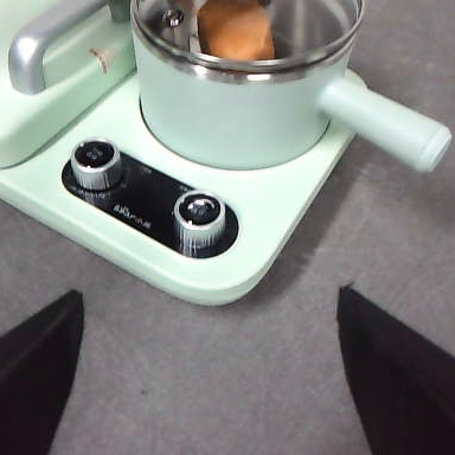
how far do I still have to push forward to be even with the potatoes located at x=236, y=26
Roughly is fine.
About 27 cm.
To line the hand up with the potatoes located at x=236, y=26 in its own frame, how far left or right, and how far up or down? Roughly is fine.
Move 2 cm right and 4 cm up.
